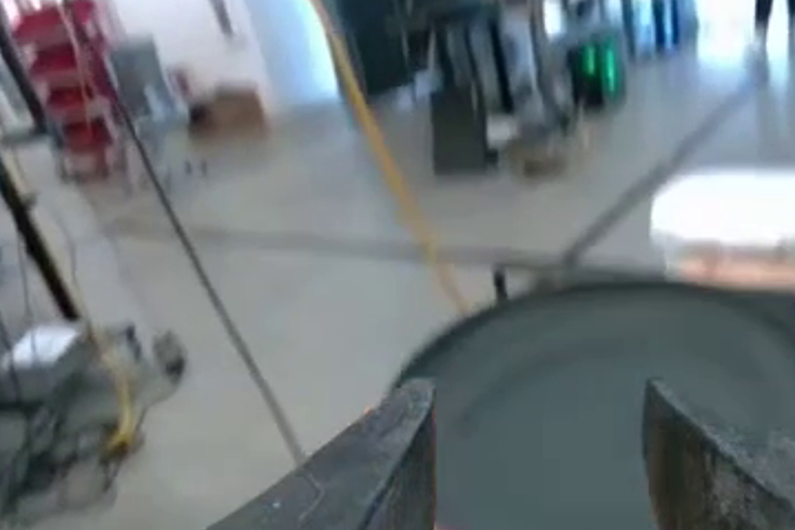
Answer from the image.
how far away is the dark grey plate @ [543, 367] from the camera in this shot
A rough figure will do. 342 millimeters
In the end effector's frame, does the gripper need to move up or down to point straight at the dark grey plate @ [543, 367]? down
